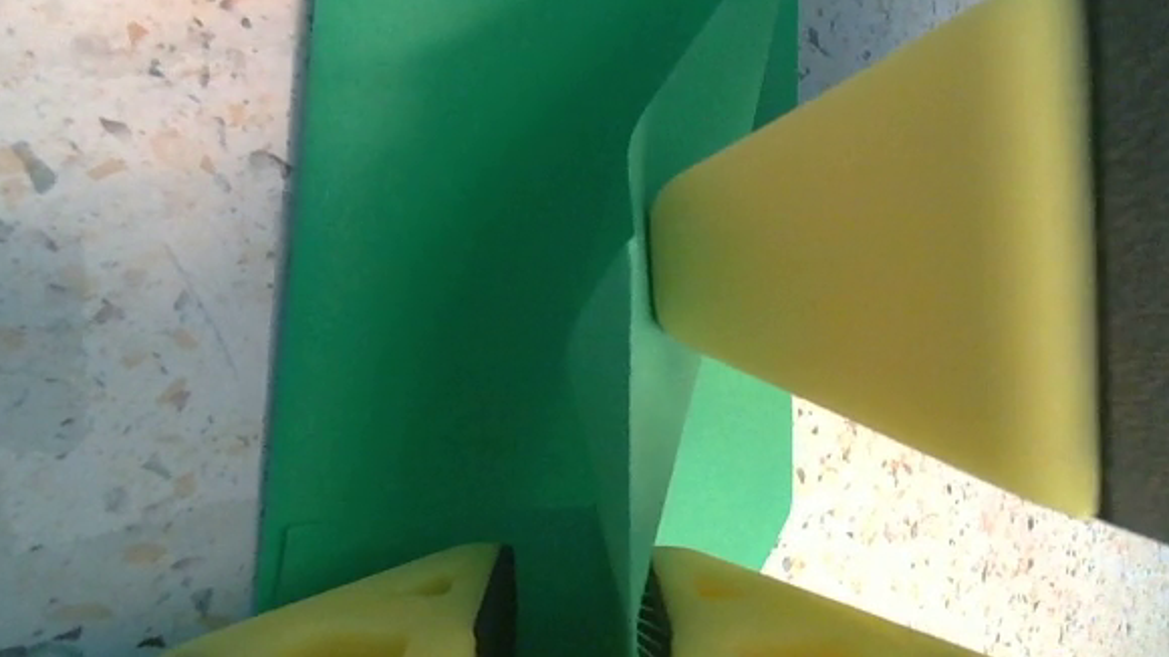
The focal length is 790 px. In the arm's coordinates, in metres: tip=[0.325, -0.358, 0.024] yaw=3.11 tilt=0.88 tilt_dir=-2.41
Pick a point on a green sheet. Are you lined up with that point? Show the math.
Green sheet: at (539, 37)
Going straight down, the gripper lands at: (536, 568)
Offset right in the picture ~ 0.001 m
Offset up in the picture ~ 0.070 m
Picture right, in the arm's axes = (cos(yaw), sin(yaw)) = (cos(3.11), sin(3.11)) = (-1.000, 0.032)
Picture up, in the arm's axes = (-sin(yaw), cos(yaw)) = (-0.032, -1.000)
Move = offset right * picture right + offset up * picture up = 0.001 * (-1.000, 0.032) + 0.070 * (-0.032, -1.000) = (-0.003, -0.070) m
Target = tip + move = (0.325, -0.358) + (-0.003, -0.070) = (0.322, -0.428) m
Length of the move = sqrt((-0.003)**2 + (-0.070)**2) = 0.070 m
Lined up (within 0.02 m)? 0.070 >= 0.02, so no
